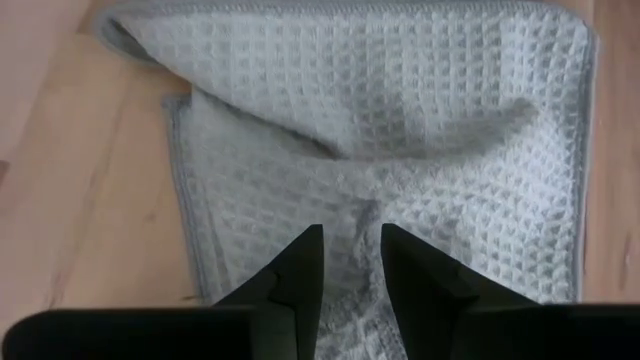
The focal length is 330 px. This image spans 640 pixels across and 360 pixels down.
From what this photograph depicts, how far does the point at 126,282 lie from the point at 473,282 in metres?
0.14

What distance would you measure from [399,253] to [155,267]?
0.12 m

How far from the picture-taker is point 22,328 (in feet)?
0.11

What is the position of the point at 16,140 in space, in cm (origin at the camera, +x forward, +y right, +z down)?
(15.8, -15.1, -2.0)

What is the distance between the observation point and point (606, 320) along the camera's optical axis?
0.03 metres

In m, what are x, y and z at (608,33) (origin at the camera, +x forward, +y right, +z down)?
(0.171, 0.153, -0.079)

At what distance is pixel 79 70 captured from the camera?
16.7 cm

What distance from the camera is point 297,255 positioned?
0.260ft

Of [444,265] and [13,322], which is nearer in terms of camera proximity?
[444,265]

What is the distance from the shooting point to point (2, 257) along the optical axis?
0.479 ft

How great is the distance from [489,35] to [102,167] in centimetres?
19.1

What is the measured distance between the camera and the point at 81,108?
16.2 centimetres

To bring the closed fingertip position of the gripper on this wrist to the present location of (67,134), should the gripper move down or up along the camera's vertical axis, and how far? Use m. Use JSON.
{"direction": "up", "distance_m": 0.042}

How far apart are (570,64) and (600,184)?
2.31 inches

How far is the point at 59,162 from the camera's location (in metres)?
0.16

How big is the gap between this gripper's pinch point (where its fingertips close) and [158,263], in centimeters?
9.4

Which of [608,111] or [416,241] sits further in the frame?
[608,111]

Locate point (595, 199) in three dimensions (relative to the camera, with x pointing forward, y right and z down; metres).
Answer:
(0.151, 0.130, 0.009)

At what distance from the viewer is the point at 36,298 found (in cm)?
14.2

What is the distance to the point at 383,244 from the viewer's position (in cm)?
10.0

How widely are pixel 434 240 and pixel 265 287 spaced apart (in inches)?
3.24

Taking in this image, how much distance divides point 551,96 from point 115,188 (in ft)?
0.69

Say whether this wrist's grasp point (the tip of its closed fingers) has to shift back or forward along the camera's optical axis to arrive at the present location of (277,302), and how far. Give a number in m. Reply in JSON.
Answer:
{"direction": "back", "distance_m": 0.051}

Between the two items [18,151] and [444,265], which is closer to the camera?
[444,265]

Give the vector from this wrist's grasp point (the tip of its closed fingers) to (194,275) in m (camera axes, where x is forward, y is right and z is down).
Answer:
(0.035, -0.067, 0.024)
